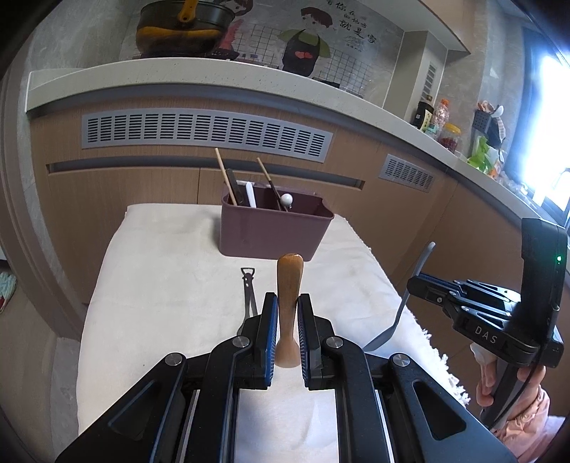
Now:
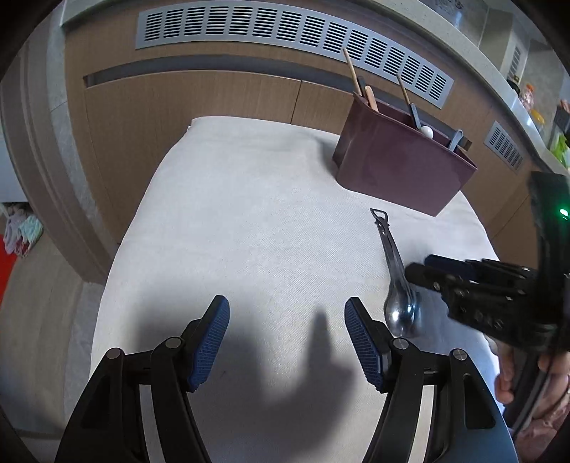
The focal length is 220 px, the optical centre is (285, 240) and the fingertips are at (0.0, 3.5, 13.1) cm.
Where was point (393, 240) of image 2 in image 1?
[252, 290]
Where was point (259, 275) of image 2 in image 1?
[164, 321]
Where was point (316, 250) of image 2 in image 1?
[197, 302]
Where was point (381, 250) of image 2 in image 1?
[243, 297]
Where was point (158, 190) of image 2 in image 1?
[107, 269]
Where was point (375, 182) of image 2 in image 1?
[249, 246]
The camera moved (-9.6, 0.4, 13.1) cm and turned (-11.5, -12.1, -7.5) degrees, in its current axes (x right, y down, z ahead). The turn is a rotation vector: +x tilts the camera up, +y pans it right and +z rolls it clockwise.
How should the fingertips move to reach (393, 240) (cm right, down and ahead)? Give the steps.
Match in image 1: (252, 290)
Lens distortion: too large to triangulate
Depth by eye ≈ 21.5 cm
Right of the camera ≈ 11.5 cm
Down from the camera ≈ 0.0 cm
Offset = (right, down, depth) − fingertips = (11.5, 0.0, 21.5) − (0.0, 3.5, 13.1) = (11.5, -3.5, 8.4) cm
Between the fingers? no
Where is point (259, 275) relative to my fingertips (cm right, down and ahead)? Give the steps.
Match in image 1: (164, 321)
Lens distortion: too large to triangulate
Depth by eye ≈ 16.0 cm
Right of the camera = (x − centre x) × depth ÷ focal length = (259 − 285) × 16.0 ÷ 220 = -1.9 cm
Down from the camera = (y − centre y) × depth ÷ focal length = (275 − 240) × 16.0 ÷ 220 = 2.5 cm
Offset = (right, down, depth) − fingertips = (-1.9, 2.5, 16.0) − (0.0, 3.5, 13.1) = (-1.9, -1.0, 2.9) cm
Between the fingers? no
